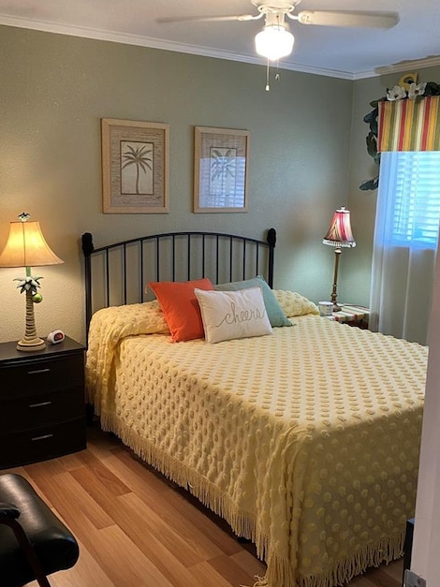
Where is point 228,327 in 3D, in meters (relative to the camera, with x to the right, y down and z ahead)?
(0.05, 0.20, 3.52)

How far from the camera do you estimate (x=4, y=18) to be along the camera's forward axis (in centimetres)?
329

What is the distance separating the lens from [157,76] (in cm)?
388

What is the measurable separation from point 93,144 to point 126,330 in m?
1.20

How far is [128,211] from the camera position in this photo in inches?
153

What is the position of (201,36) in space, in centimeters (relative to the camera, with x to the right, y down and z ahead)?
(-11, -158, 365)

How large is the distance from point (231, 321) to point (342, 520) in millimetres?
1532

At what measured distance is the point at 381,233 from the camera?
4521mm

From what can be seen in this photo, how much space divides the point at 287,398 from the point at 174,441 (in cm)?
72

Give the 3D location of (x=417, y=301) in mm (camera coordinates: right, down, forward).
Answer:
(1450, 63, 4332)

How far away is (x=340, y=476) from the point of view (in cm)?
220

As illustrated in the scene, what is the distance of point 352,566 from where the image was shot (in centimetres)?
231

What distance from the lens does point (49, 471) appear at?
3.25m

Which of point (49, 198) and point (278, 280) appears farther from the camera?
point (278, 280)

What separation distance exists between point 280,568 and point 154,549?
0.63m

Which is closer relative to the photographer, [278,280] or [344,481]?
[344,481]

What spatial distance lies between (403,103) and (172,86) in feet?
5.37

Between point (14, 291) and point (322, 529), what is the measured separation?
7.58ft

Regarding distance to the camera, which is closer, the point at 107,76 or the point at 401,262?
the point at 107,76

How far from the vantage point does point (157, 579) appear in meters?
2.34

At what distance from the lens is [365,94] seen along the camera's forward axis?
15.5 feet

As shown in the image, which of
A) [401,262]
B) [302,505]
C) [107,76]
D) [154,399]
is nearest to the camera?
[302,505]

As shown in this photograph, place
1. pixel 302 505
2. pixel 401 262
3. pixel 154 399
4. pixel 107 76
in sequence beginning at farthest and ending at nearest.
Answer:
pixel 401 262 → pixel 107 76 → pixel 154 399 → pixel 302 505
